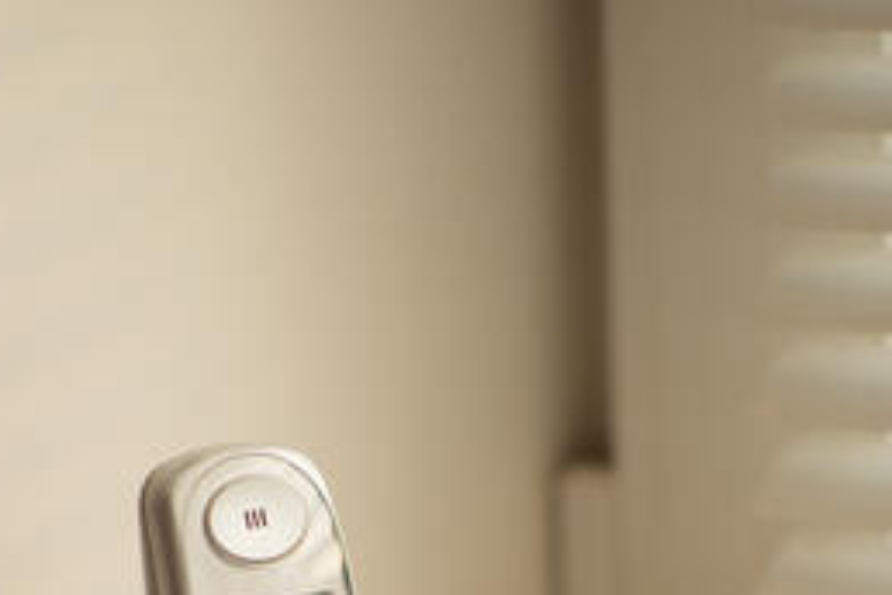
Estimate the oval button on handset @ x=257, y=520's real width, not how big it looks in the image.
Approx. 2.1 centimetres.
